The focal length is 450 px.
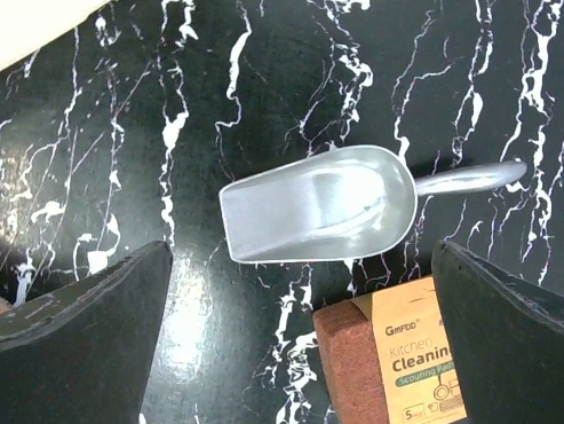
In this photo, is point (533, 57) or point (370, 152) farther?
point (533, 57)

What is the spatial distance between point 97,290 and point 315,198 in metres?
0.25

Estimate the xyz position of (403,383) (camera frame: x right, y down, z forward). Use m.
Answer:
(0.089, 0.125, 0.326)

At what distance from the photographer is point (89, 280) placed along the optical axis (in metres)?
0.11

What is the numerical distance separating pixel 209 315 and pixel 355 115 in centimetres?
19.2

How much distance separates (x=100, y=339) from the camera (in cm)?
10.1

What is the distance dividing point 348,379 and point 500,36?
0.975 ft

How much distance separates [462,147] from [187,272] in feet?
0.80

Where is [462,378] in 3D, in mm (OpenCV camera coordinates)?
(50, 46, 122)

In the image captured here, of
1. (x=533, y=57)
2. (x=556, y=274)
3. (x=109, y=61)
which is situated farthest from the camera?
(x=556, y=274)

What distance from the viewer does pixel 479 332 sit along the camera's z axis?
109 millimetres

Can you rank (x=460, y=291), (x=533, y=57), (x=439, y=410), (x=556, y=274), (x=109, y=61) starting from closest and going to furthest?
(x=460, y=291) → (x=109, y=61) → (x=439, y=410) → (x=533, y=57) → (x=556, y=274)

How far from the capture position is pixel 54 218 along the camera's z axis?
1.056ft

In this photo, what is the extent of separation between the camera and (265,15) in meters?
0.32

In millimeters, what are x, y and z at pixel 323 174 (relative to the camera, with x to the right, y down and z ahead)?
(32, -29, 342)

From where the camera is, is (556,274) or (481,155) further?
(556,274)

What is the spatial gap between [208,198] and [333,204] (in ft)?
0.31

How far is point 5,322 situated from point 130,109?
254mm

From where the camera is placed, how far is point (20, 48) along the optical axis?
0.741 ft

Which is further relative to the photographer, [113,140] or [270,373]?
[270,373]

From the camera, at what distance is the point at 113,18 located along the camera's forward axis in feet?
1.00

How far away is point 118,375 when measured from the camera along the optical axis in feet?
0.36

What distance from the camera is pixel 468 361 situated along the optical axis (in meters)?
0.12
